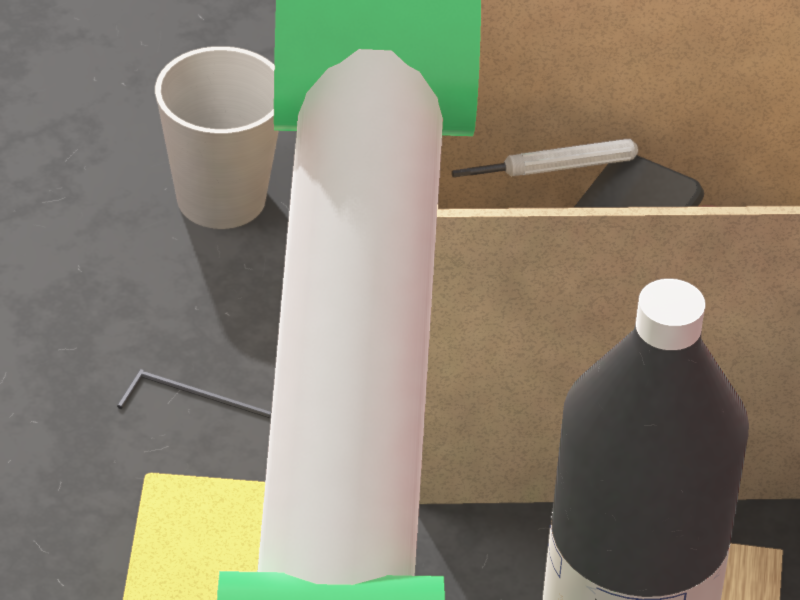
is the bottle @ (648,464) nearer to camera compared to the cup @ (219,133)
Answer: Yep
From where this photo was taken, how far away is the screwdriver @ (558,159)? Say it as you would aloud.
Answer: One hundred seventy-nine centimetres
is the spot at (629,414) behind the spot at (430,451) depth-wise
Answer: Nope
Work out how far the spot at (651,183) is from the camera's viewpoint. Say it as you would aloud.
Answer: One hundred seventy-nine centimetres
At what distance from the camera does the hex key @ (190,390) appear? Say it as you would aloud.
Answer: One hundred eighty-two centimetres
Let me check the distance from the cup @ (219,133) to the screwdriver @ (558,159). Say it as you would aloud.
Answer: Twenty centimetres
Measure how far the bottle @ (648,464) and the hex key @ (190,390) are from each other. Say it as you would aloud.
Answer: Forty-two centimetres
